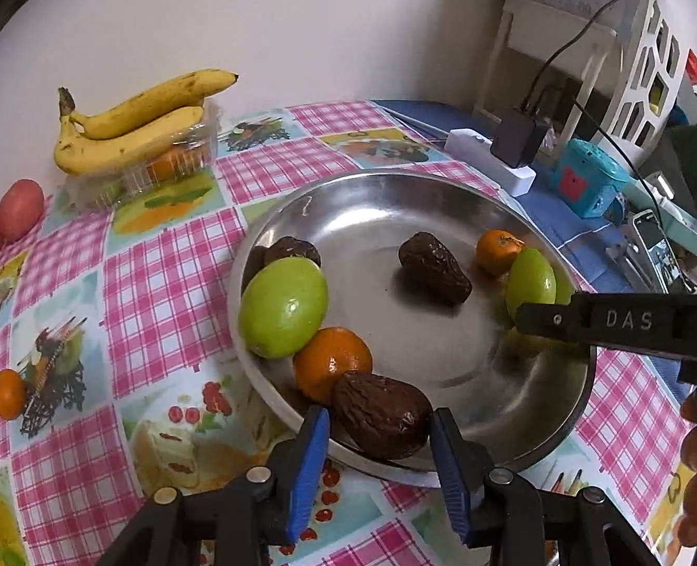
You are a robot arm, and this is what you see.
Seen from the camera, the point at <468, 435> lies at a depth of 15.0 centimeters.
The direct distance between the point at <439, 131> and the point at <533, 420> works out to 38.0 centimeters.
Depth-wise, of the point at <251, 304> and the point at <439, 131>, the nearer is the point at <251, 304>.
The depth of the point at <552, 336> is 14.6 centimeters.
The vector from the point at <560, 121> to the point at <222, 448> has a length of 93.5 centimeters.
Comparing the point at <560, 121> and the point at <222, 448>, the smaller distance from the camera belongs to the point at <222, 448>.
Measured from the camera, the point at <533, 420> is 14.3 centimeters away.
